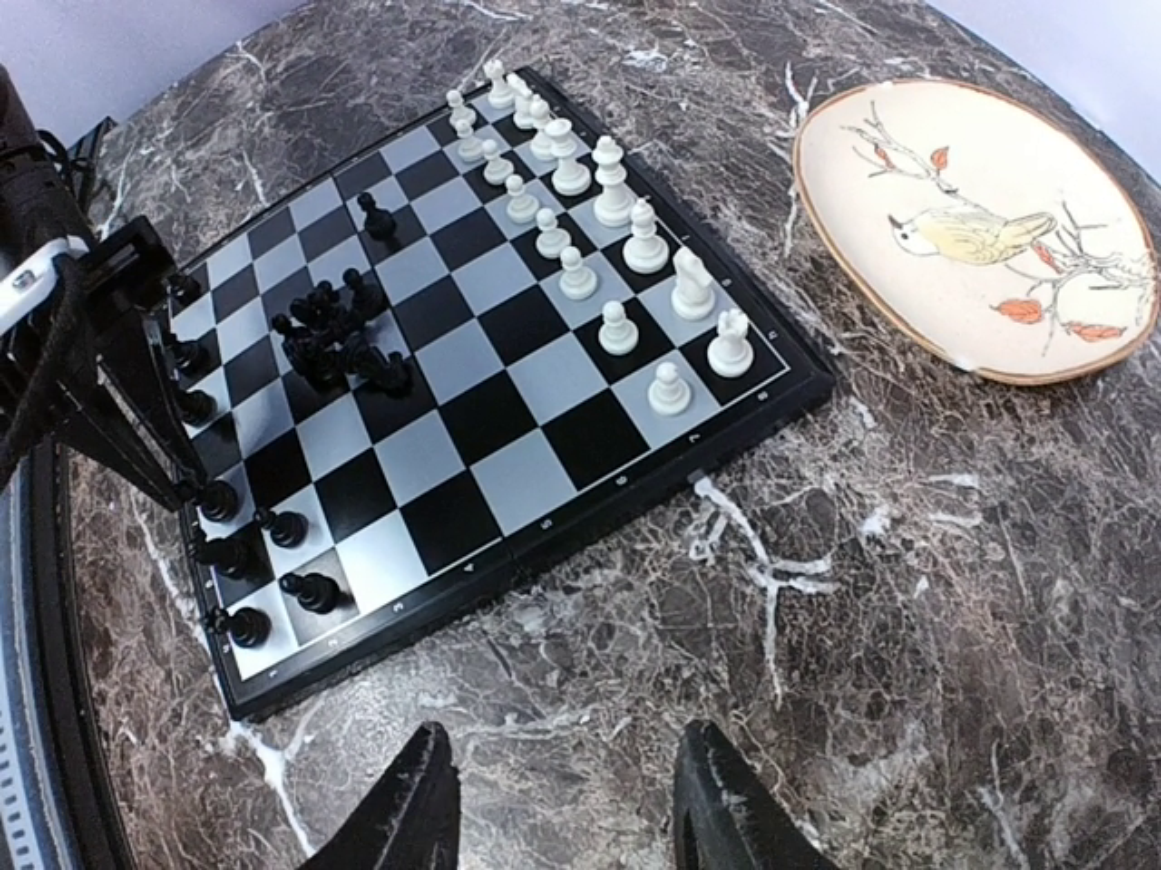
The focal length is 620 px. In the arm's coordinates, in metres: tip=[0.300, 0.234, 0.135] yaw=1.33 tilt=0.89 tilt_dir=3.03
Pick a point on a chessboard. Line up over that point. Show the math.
Chessboard: at (441, 493)
Spot straight below the gripper: (625, 727)
Offset right in the image ≈ -0.067 m
Offset up in the image ≈ 0.089 m
Image right, in the arm's axes = (cos(yaw), sin(yaw)) = (cos(1.33), sin(1.33)) = (0.238, 0.971)
Image up, in the arm's axes = (-sin(yaw), cos(yaw)) = (-0.971, 0.238)
Move = offset right · image right + offset up · image up = -0.067 · (0.238, 0.971) + 0.089 · (-0.971, 0.238) = (-0.102, -0.044) m
Target = tip + move = (0.300, 0.234) + (-0.102, -0.044) = (0.198, 0.190) m
Length of the move = √((-0.102)² + (-0.044)²) = 0.111 m
Already lined up (within 0.02 m)? 0.111 ≥ 0.02, so no
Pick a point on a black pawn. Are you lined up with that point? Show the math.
Black pawn: at (287, 526)
Spot straight below the gripper: (625, 727)
Offset right in the image ≈ -0.135 m
Offset up in the image ≈ 0.075 m
Image right, in the arm's axes = (cos(yaw), sin(yaw)) = (cos(1.33), sin(1.33)) = (0.238, 0.971)
Image up, in the arm's axes = (-sin(yaw), cos(yaw)) = (-0.971, 0.238)
Move = offset right · image right + offset up · image up = -0.135 · (0.238, 0.971) + 0.075 · (-0.971, 0.238) = (-0.105, -0.113) m
Target = tip + move = (0.300, 0.234) + (-0.105, -0.113) = (0.195, 0.121) m
Length of the move = √((-0.105)² + (-0.113)²) = 0.154 m
Lined up (within 0.02 m)? 0.154 ≥ 0.02, so no
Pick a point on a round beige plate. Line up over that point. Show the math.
Round beige plate: at (976, 225)
Spot straight below the gripper: (625, 727)
Offset right in the image ≈ 0.190 m
Offset up in the image ≈ 0.205 m
Image right, in the arm's axes = (cos(yaw), sin(yaw)) = (cos(1.33), sin(1.33)) = (0.238, 0.971)
Image up, in the arm's axes = (-sin(yaw), cos(yaw)) = (-0.971, 0.238)
Move = offset right · image right + offset up · image up = 0.190 · (0.238, 0.971) + 0.205 · (-0.971, 0.238) = (-0.154, 0.233) m
Target = tip + move = (0.300, 0.234) + (-0.154, 0.233) = (0.146, 0.467) m
Length of the move = √((-0.154)² + 0.233²) = 0.279 m
Already lined up (within 0.02 m)? 0.279 ≥ 0.02, so no
